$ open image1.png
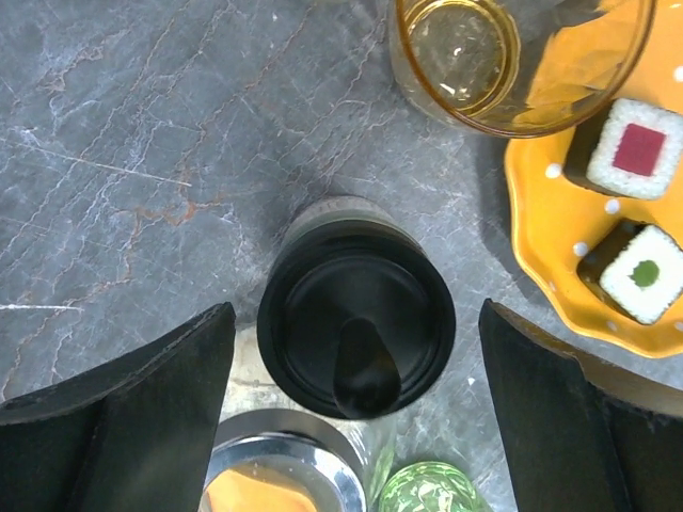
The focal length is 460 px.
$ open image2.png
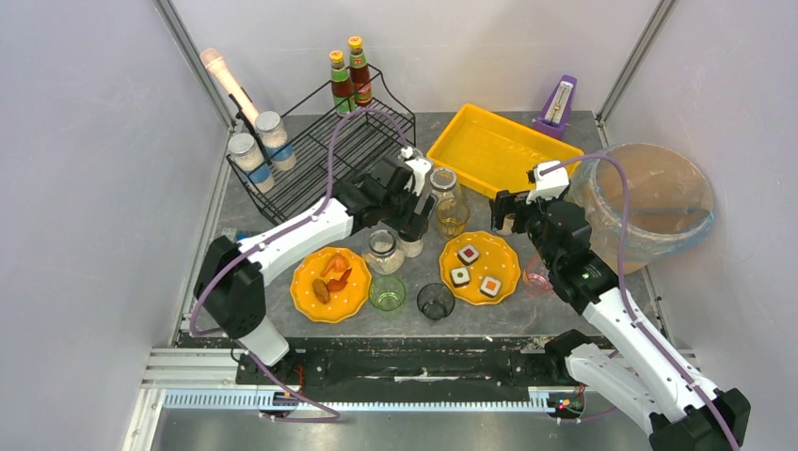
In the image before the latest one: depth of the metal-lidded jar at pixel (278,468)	0.16 m
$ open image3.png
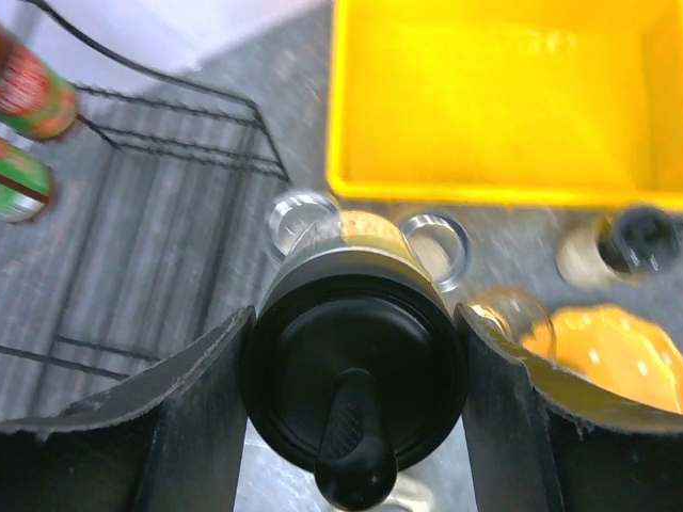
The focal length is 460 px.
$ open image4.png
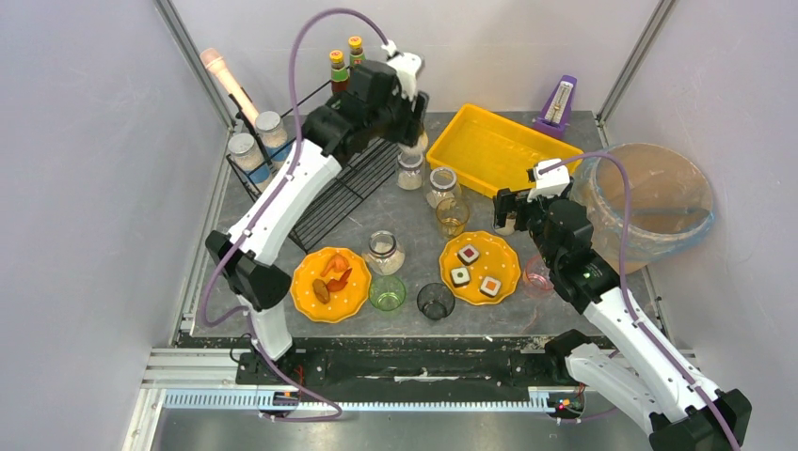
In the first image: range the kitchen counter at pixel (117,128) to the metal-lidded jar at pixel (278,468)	0.18 m
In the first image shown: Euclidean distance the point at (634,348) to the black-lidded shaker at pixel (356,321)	0.19 m
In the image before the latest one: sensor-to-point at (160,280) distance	0.49 m
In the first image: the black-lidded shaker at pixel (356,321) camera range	0.13 m
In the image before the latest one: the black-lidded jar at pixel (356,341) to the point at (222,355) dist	0.03 m
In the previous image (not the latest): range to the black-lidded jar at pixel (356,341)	0.12 m
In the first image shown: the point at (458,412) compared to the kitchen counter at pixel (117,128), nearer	The kitchen counter at pixel (117,128)
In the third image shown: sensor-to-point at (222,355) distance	0.10 m
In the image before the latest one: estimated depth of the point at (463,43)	0.52 m
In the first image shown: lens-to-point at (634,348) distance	0.24 m
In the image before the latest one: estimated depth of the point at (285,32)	0.54 m
